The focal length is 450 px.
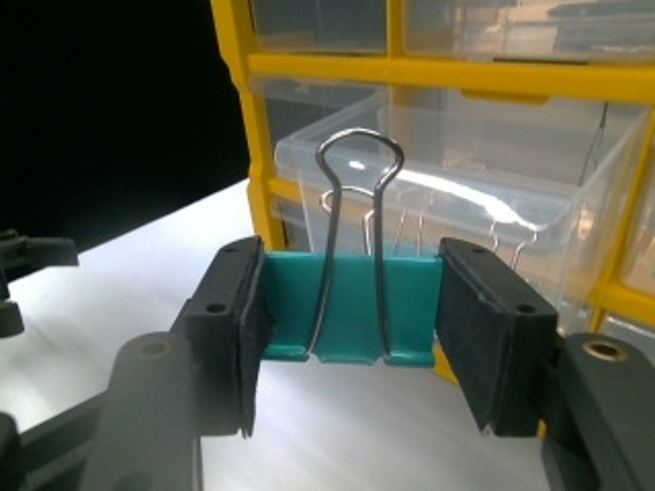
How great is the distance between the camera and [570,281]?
0.538 feet

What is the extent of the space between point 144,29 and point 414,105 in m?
1.211

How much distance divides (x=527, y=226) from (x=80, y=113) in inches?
49.79

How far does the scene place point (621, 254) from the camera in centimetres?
20.3

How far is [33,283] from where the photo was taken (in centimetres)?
47.9

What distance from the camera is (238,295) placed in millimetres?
76

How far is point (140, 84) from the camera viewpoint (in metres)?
1.223

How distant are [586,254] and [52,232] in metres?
1.304

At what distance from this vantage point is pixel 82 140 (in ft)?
3.784

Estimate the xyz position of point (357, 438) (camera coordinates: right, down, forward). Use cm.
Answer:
(1.9, 12.5, 28.7)

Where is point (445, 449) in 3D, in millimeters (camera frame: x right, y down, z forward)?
(72, 126, 276)

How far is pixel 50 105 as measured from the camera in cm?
107.0

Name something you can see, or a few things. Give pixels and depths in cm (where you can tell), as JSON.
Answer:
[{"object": "binder clip", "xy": [348, 307], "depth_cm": 9.6}, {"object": "clear plastic drawer", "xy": [449, 209]}]

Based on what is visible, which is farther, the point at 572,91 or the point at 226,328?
the point at 572,91

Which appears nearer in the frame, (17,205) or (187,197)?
(17,205)

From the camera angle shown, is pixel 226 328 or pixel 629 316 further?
pixel 629 316

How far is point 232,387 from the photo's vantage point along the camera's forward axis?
73 millimetres

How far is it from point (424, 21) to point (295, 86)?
0.315ft
